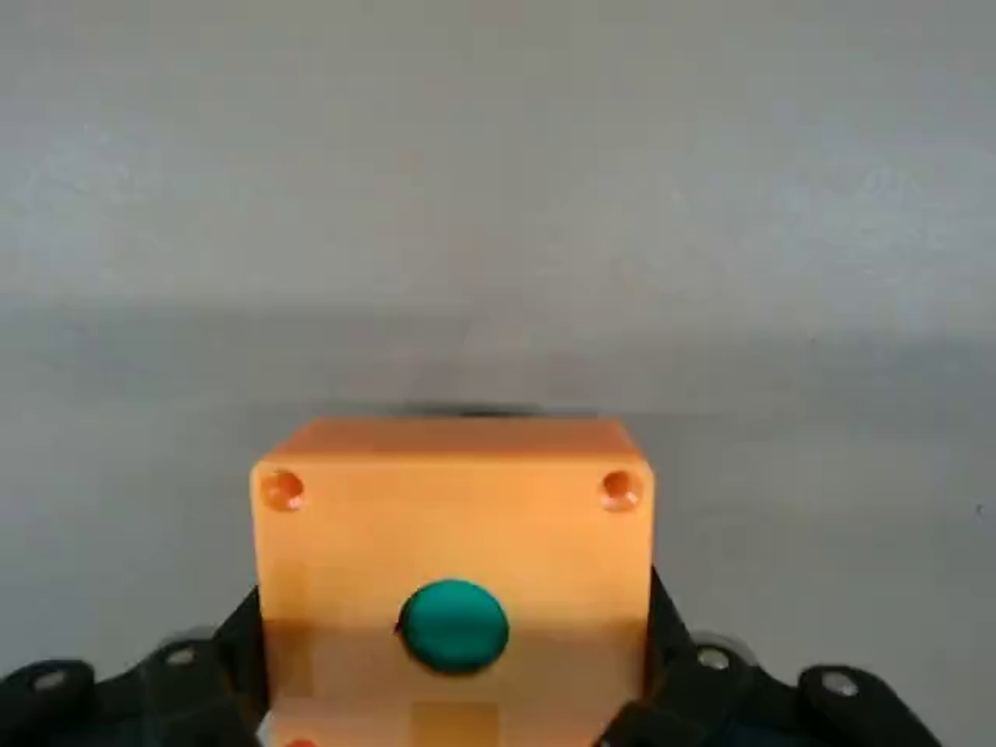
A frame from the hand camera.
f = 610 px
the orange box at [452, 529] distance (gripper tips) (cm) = 5
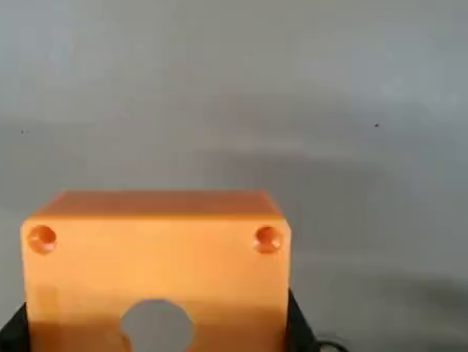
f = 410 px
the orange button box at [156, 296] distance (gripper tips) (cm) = 4
